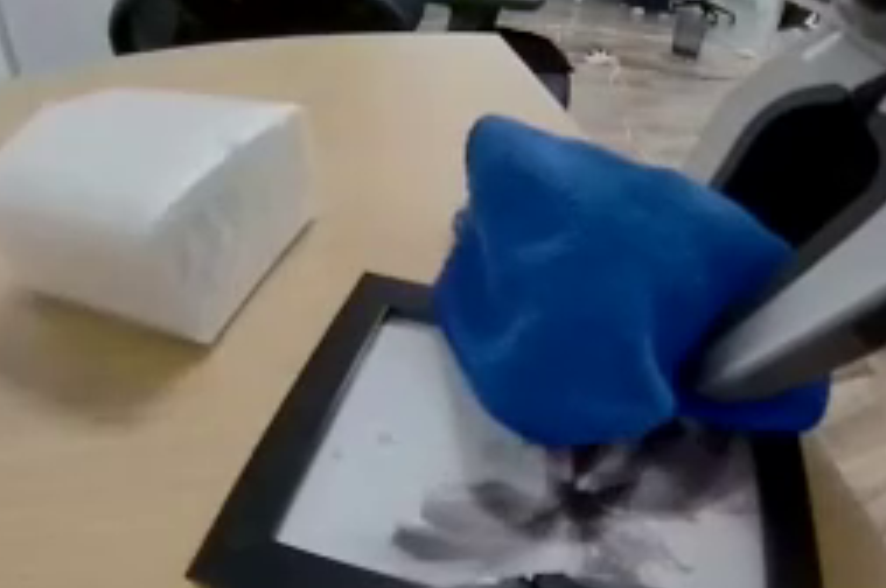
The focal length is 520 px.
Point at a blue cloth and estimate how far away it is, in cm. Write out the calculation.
Pixel: (593, 278)
Endpoints: (607, 446), (669, 173)
Size in the image = √((669 - 607)² + (446 - 173)²) = 280 px
Real size ≈ 7.2 cm
Distance = focal length · real size / size in the image = 520 · 7.2 / 280 = 13.4 cm
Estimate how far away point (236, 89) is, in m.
0.326
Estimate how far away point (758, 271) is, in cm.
13.4
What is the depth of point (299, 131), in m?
0.192
